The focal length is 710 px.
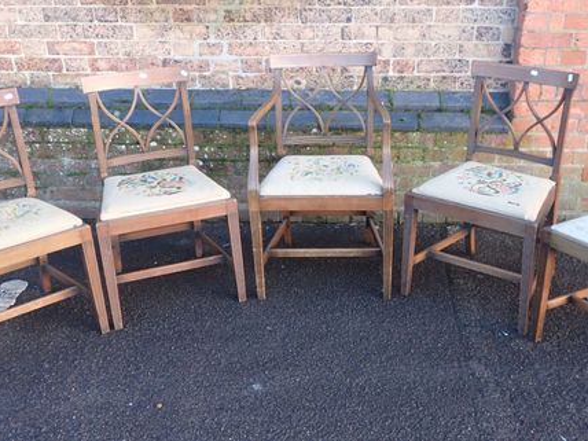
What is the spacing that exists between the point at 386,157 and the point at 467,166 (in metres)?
0.40

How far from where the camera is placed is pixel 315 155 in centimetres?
344

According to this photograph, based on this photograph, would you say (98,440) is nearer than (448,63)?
Yes

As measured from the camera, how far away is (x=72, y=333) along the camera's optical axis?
9.93ft

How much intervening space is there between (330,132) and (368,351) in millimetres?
1325

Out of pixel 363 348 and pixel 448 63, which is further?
pixel 448 63

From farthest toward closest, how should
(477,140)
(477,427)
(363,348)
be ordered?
(477,140) > (363,348) > (477,427)

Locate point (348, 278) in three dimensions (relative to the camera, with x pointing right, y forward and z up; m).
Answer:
(0.26, 3.37, -0.28)

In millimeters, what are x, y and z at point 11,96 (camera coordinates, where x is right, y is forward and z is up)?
(-1175, 2995, 515)

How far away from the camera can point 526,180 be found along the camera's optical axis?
303cm

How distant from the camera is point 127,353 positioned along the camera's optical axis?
287cm

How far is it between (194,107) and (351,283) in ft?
4.25

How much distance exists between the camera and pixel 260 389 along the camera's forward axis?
263cm

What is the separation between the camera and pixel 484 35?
3.62m

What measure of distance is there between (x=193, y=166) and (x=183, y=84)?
380mm

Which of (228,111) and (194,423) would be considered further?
(228,111)

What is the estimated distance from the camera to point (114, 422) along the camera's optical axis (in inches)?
98.3

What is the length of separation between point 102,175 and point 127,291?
554 millimetres

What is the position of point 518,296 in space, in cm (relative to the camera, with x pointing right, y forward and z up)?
(101, 316, -34)

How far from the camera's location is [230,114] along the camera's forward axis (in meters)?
3.77

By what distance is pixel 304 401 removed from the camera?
2.55 m

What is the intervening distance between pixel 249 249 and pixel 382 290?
0.79 meters

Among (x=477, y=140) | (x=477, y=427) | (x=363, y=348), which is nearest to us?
(x=477, y=427)
